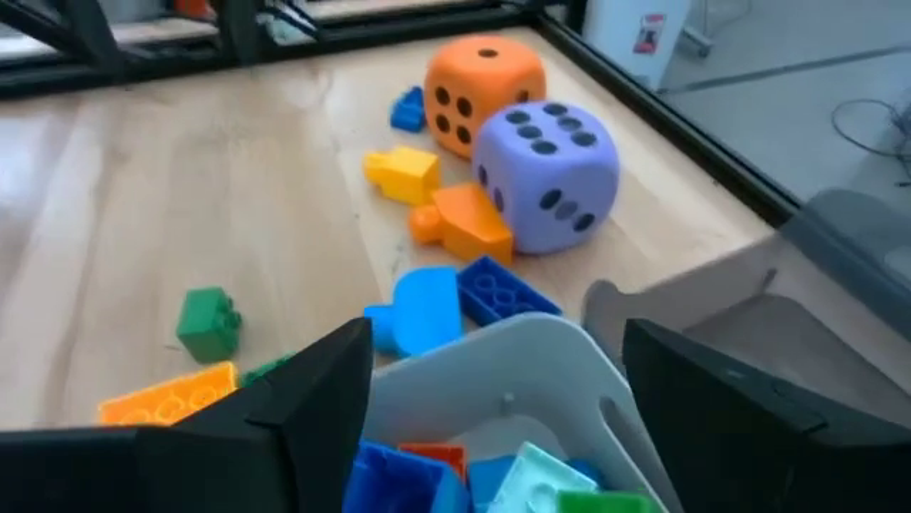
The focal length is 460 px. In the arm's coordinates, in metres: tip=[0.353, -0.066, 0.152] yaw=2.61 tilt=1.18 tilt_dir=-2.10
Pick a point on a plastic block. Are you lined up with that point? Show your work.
Plastic block: at (168, 401)
Where the gripper would land, going straight down: (491, 496)
Gap right in the image ≈ -0.160 m
Gap up in the image ≈ 0.052 m
Image right, in the arm's axes = (cos(yaw), sin(yaw)) = (cos(2.61), sin(2.61)) = (-0.862, 0.507)
Image up, in the arm's axes = (-sin(yaw), cos(yaw)) = (-0.507, -0.862)
Move = gap right · image right + gap up · image up = -0.160 · (-0.862, 0.507) + 0.052 · (-0.507, -0.862) = (0.112, -0.126) m
Goal = tip + move = (0.353, -0.066) + (0.112, -0.126) = (0.465, -0.192) m
Distance to move = √(0.112² + (-0.126)²) = 0.169 m
Lined up (within 0.02 m)? 0.169 ≥ 0.02, so no
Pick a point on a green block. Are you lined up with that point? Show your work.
Green block: at (209, 319)
Where the gripper would land, going straight down: (491, 496)
Gap right in the image ≈ -0.152 m
Gap up in the image ≈ 0.097 m
Image right, in the arm's axes = (cos(yaw), sin(yaw)) = (cos(2.61), sin(2.61)) = (-0.862, 0.507)
Image up, in the arm's axes = (-sin(yaw), cos(yaw)) = (-0.507, -0.862)
Move = gap right · image right + gap up · image up = -0.152 · (-0.862, 0.507) + 0.097 · (-0.507, -0.862) = (0.082, -0.161) m
Goal = tip + move = (0.353, -0.066) + (0.082, -0.161) = (0.435, -0.227) m
Distance to move = √(0.082² + (-0.161)²) = 0.181 m
Lined up (within 0.02 m)? 0.181 ≥ 0.02, so no
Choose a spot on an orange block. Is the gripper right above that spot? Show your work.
Orange block: at (460, 221)
Where the gripper would land, going straight down: (491, 496)
Gap right in the image ≈ -0.011 m
Gap up in the image ≈ 0.177 m
Image right, in the arm's axes = (cos(yaw), sin(yaw)) = (cos(2.61), sin(2.61)) = (-0.862, 0.507)
Image up, in the arm's axes = (-sin(yaw), cos(yaw)) = (-0.507, -0.862)
Move = gap right · image right + gap up · image up = -0.011 · (-0.862, 0.507) + 0.177 · (-0.507, -0.862) = (-0.080, -0.158) m
Goal = tip + move = (0.353, -0.066) + (-0.080, -0.158) = (0.273, -0.224) m
Distance to move = √((-0.080)² + (-0.158)²) = 0.177 m
Lined up (within 0.02 m)? 0.177 ≥ 0.02, so no
